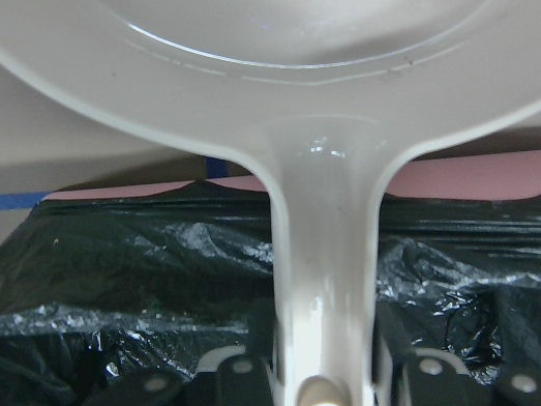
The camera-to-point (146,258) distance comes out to 20 cm.
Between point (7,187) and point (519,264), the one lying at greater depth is point (7,187).
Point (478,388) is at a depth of 10 cm.
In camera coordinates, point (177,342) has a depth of 32 cm.
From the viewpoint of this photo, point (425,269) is 17 cm away.
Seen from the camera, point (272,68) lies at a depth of 18 cm.
